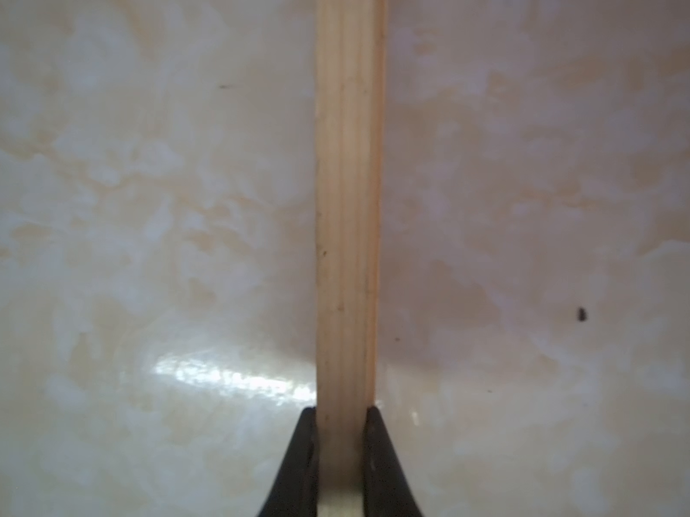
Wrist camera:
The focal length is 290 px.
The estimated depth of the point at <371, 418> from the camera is 9 centimetres.
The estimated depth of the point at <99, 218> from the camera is 11 centimetres.
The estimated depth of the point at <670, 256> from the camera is 11 centimetres.
